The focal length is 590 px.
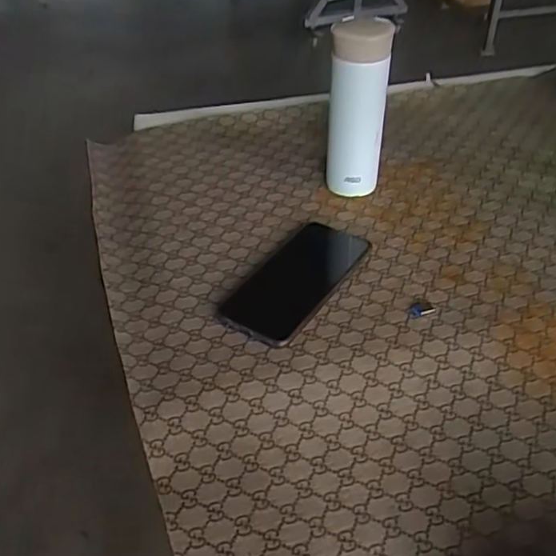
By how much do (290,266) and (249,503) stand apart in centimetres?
21.4

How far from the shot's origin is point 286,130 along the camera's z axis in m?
0.717

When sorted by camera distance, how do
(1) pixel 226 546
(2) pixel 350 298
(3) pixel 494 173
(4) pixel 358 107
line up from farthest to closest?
1. (3) pixel 494 173
2. (4) pixel 358 107
3. (2) pixel 350 298
4. (1) pixel 226 546

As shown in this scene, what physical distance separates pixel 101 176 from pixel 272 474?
0.403 metres

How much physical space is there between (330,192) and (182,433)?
1.050 ft

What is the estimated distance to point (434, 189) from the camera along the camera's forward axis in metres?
0.640

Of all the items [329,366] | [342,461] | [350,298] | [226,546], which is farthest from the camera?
[350,298]

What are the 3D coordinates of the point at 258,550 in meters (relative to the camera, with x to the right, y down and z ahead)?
(-0.012, 0.173, 0.372)

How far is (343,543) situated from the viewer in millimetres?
375

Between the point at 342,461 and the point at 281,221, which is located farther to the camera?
the point at 281,221

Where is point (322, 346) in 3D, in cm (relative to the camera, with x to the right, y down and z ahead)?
(3.6, 5.5, 47.3)

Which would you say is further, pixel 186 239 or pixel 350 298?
pixel 186 239

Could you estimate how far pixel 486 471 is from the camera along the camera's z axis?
0.407m

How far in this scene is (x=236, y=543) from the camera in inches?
14.72

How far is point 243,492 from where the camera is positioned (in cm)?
39.8

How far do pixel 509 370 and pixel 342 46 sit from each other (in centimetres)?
31.7

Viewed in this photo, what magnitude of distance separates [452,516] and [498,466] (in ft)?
0.173

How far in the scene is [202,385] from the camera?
0.445 m

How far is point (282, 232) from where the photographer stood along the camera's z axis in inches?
22.90

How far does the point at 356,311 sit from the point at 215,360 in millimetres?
128

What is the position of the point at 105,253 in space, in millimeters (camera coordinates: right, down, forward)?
(-165, -24, 562)

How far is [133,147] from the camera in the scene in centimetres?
68.3

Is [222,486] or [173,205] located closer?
[222,486]
